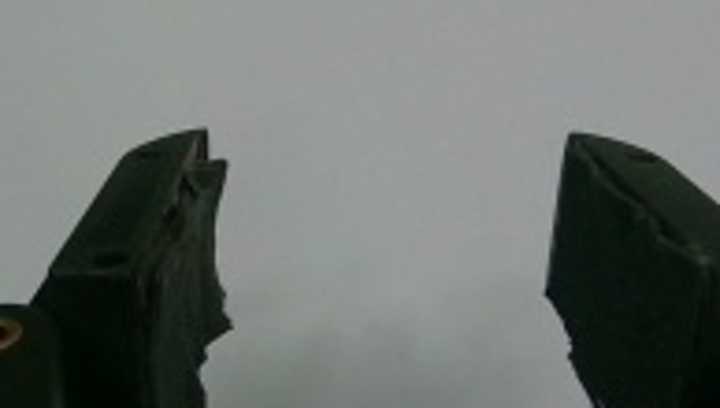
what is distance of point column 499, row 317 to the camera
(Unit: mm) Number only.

178

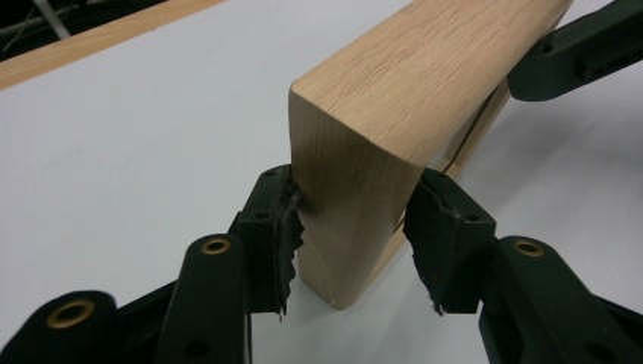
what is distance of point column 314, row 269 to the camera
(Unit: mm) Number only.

138

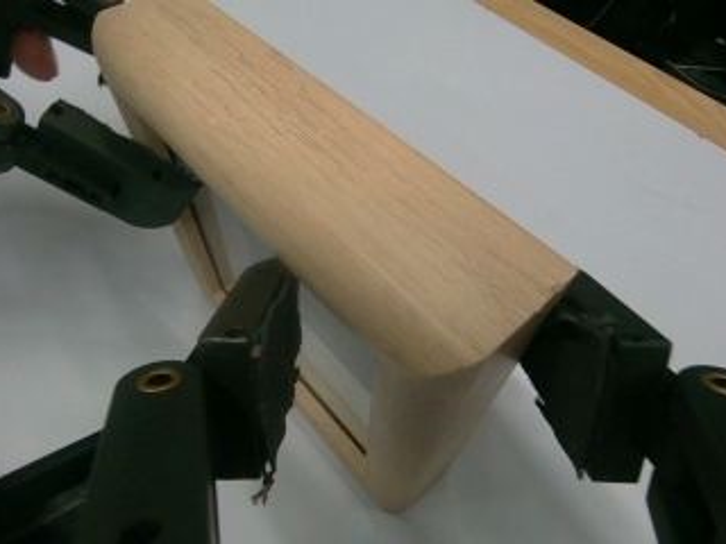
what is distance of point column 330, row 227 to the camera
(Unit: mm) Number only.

78

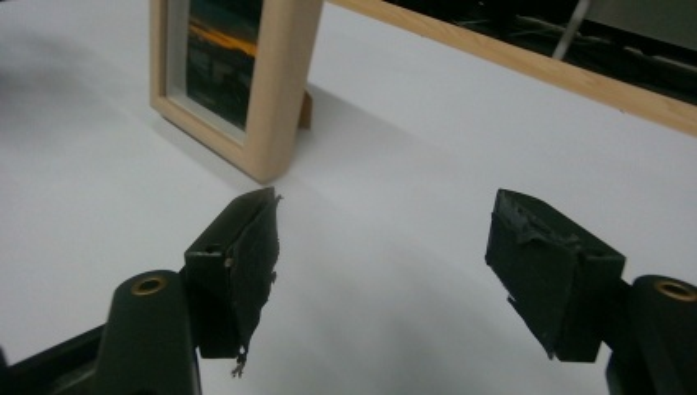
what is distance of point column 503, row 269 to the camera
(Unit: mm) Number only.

93

